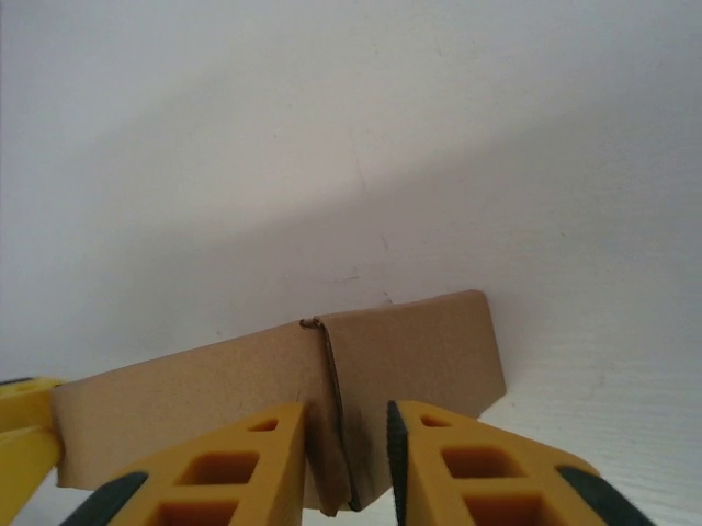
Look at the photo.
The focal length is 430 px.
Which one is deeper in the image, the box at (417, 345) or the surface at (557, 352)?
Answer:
The surface at (557, 352)
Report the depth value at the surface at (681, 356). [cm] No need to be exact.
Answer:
Around 13 centimetres
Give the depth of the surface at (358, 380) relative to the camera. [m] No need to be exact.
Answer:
Around 0.09 metres
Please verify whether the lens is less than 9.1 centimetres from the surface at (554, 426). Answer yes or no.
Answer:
No
